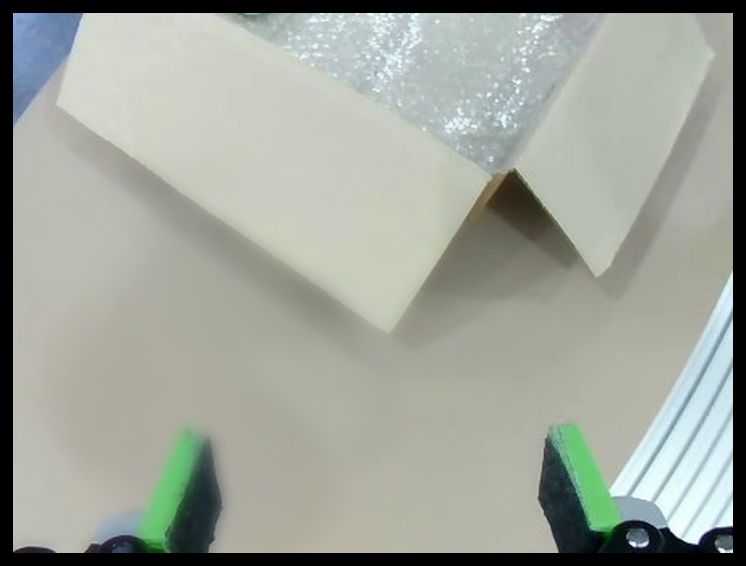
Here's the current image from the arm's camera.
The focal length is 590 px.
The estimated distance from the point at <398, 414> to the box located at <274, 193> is 18.2 cm.
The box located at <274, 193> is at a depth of 39.3 cm.
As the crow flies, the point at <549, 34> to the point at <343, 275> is 26.9 cm.
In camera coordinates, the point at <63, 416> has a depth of 42.2 cm.
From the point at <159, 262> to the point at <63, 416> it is 15.0 cm.
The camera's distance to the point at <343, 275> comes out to 39.8 cm.
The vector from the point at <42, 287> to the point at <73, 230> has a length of 5.5 cm.
